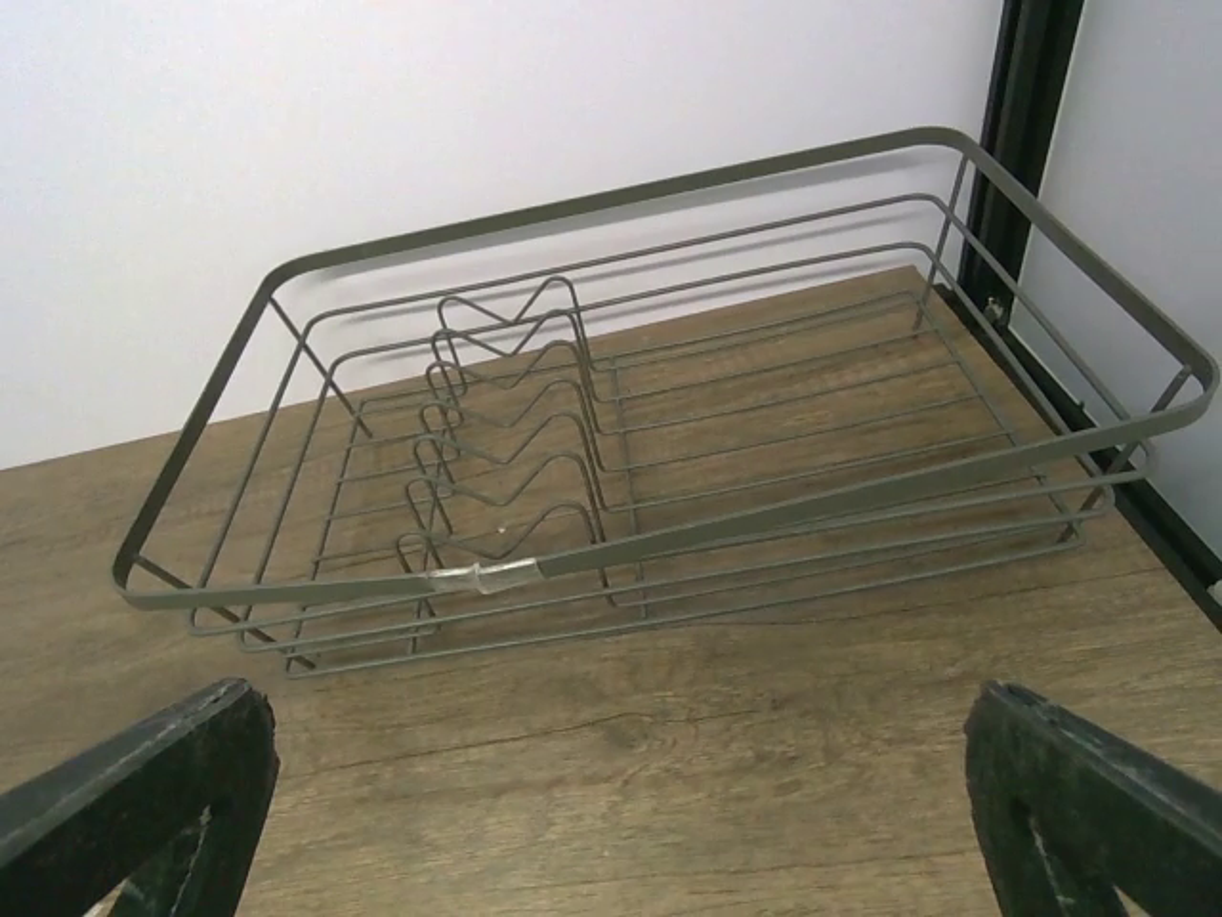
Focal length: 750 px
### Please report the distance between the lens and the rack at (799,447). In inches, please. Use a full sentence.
Along the camera's viewing axis, the rack at (799,447) is 16.5in out.

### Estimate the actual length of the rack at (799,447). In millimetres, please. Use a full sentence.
The length of the rack at (799,447) is about 406mm.

